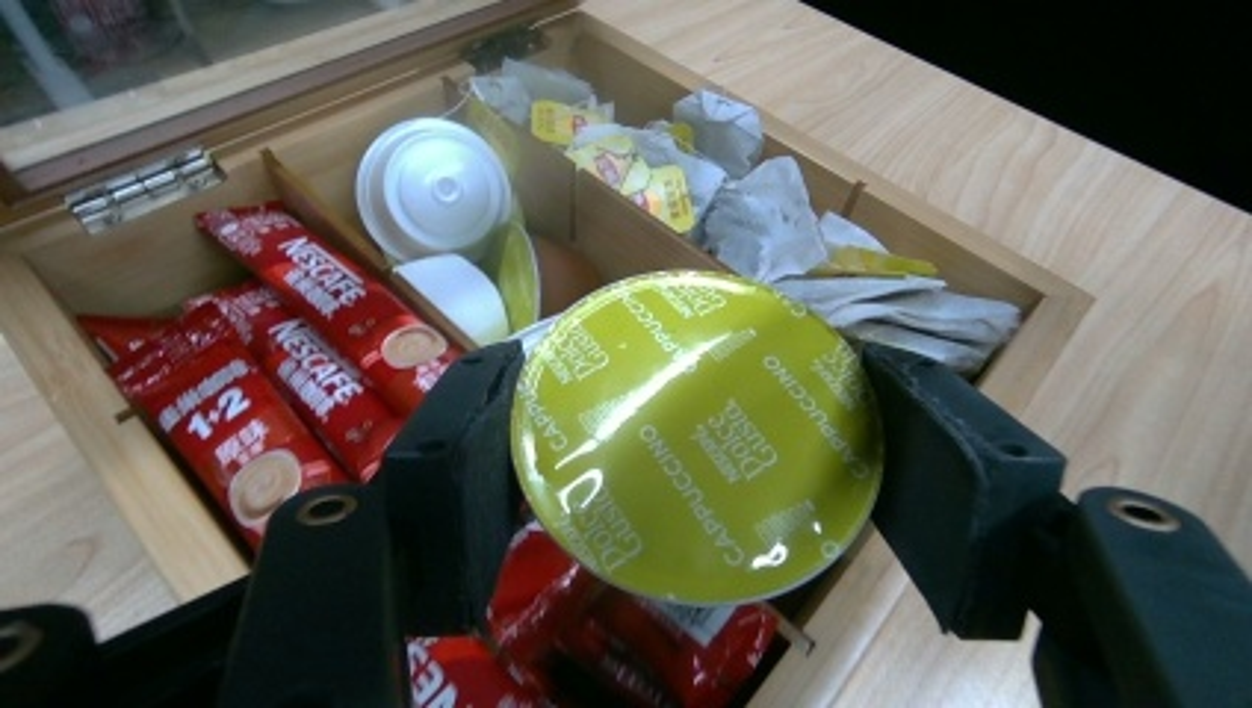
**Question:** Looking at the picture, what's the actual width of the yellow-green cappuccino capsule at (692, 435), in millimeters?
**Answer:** ~47 millimeters

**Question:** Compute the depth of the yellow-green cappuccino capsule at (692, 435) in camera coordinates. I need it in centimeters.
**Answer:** ~7.8 centimeters

